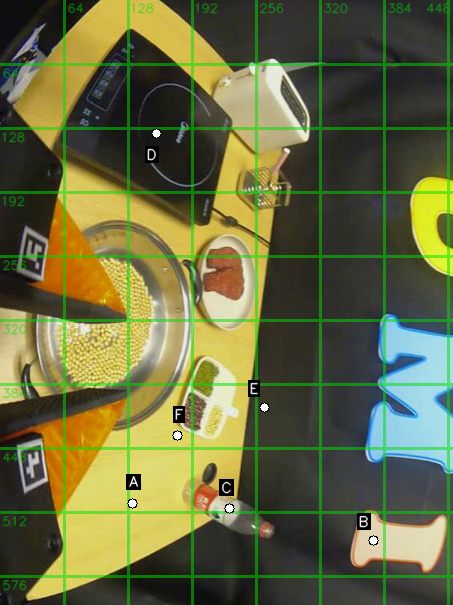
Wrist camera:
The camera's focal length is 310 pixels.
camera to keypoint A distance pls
roughly 16.3 in

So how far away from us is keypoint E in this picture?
roughly 29.6 in

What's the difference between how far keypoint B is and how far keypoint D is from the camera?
roughly 3.5 in

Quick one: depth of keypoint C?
roughly 18.7 in

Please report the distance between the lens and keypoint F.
roughly 20.8 in

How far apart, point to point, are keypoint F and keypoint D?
roughly 21.0 in

